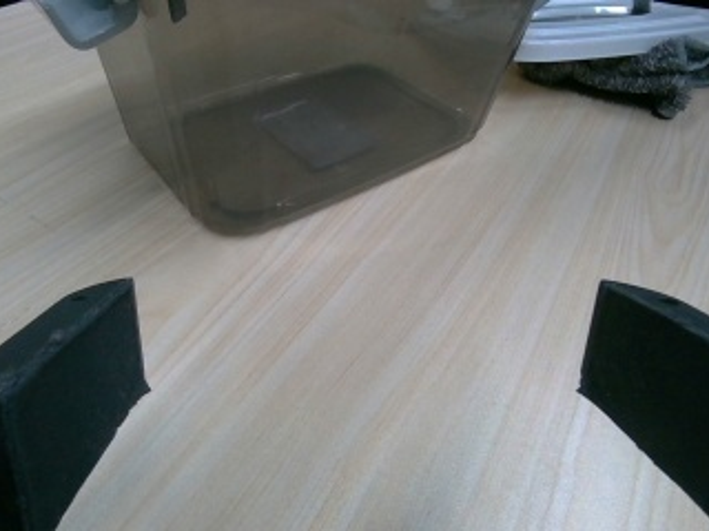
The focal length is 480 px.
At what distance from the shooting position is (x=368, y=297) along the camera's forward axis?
21.5cm

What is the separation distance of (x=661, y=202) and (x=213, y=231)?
249 millimetres

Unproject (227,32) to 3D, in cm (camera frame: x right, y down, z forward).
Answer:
(-4.3, -7.8, 15.7)

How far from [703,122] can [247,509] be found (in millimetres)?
388

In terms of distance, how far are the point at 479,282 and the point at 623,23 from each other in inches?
9.55

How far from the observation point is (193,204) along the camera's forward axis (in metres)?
0.220

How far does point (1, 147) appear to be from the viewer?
0.264 meters

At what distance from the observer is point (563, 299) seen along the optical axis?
226 mm

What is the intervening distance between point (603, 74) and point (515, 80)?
0.059 metres

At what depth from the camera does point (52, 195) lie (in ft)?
0.785

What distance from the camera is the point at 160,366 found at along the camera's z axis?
0.181m

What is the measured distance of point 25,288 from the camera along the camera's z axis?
198 mm

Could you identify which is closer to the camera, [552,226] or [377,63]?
[377,63]

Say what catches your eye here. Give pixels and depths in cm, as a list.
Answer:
- grey cloth [641,71]: 34.8 cm

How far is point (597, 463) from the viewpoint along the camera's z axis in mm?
175

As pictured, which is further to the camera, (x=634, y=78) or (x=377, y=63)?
(x=634, y=78)

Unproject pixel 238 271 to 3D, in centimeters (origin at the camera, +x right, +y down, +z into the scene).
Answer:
(-5.4, 0.3, 21.8)

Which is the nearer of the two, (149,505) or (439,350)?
(149,505)
